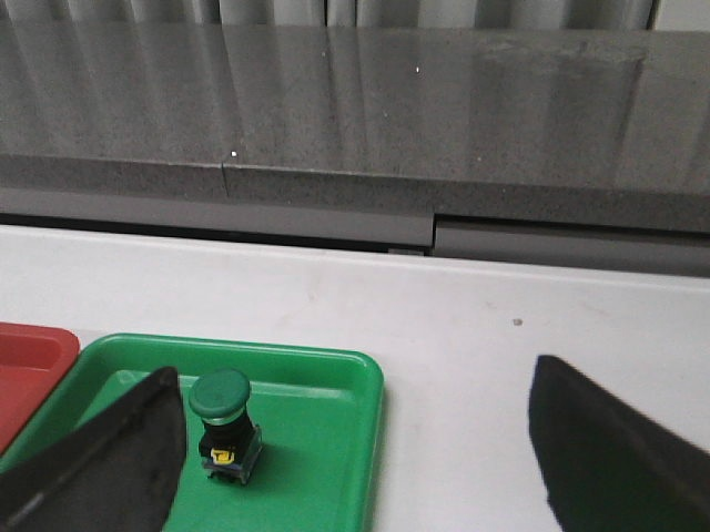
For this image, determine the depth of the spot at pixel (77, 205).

26.0 inches

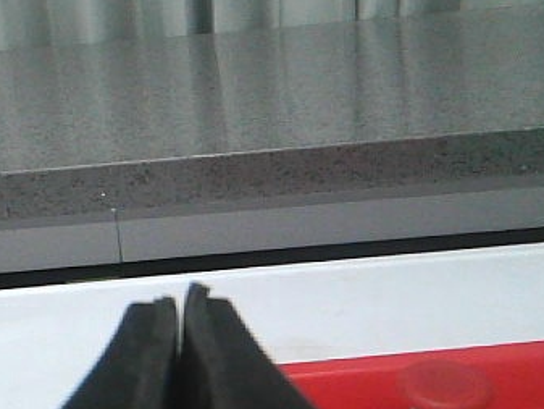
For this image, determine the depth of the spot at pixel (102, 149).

24.8 inches

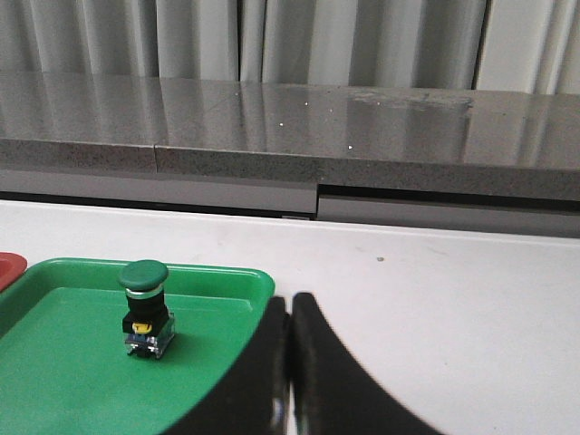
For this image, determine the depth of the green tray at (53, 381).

14.1 inches

